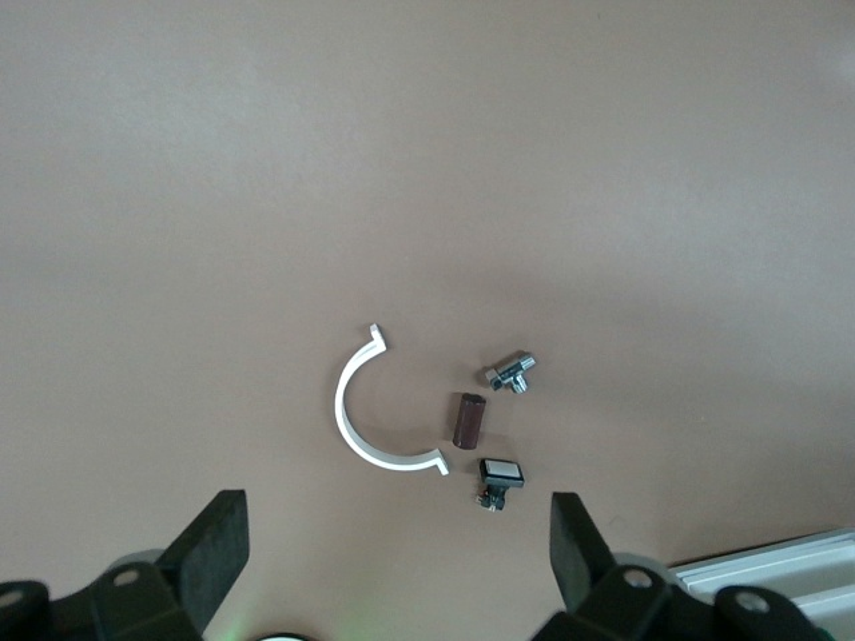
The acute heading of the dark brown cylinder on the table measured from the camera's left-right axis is 80 deg.
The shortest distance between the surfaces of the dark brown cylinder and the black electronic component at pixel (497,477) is 3.1 cm.
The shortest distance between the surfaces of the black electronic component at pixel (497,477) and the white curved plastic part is 4.1 cm.
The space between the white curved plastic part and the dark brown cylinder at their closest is 1.9 cm.
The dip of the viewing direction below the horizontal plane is 76 deg.
